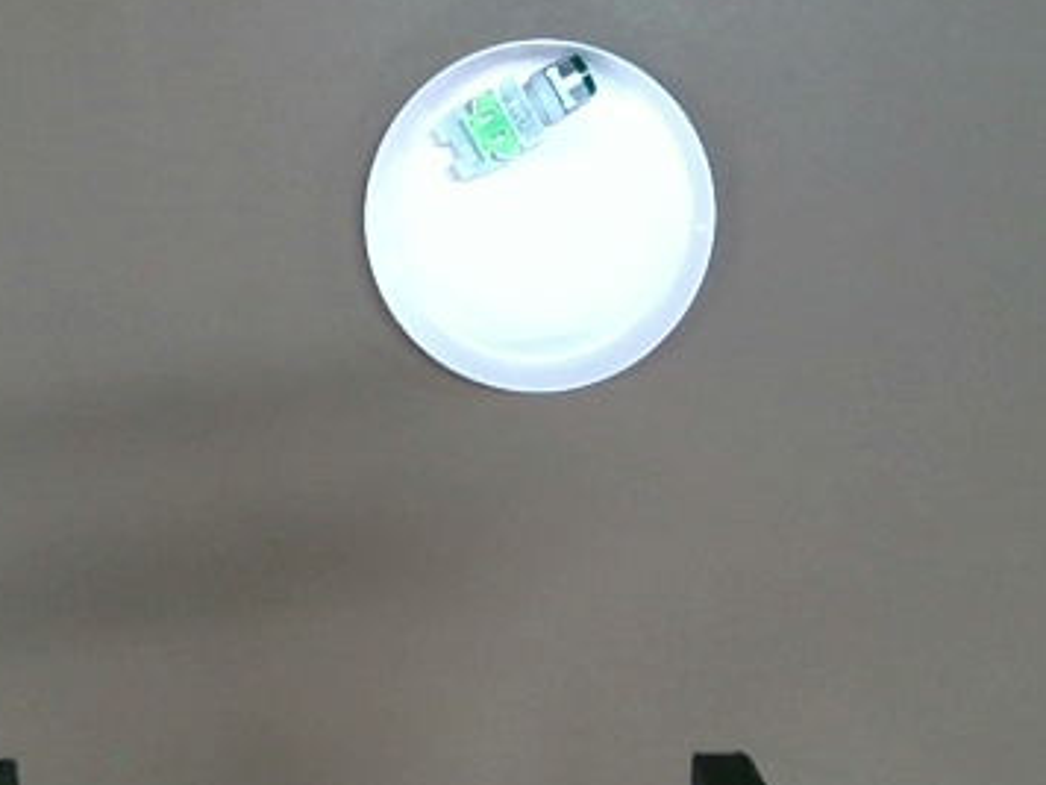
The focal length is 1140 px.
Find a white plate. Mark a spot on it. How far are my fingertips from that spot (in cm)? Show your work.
Where the fingertips would meet: pixel (357, 777), depth ~ 16.4 cm
White plate: pixel (539, 277), depth ~ 61.9 cm
Ahead = object depth - fingertip depth = 61.9 - 16.4 = 45.5 cm
Right of the fingertips ~ 6.9 cm
Down from the fingertips ~ -10.6 cm
Straight-line distance = sqrt(ahead**2 + right**2 + down**2) = sqrt(45.5**2 + 6.9**2 + (-10.6)**2) = 47.2 cm
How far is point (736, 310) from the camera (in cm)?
62.3
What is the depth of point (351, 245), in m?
0.62
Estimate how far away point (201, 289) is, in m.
0.62
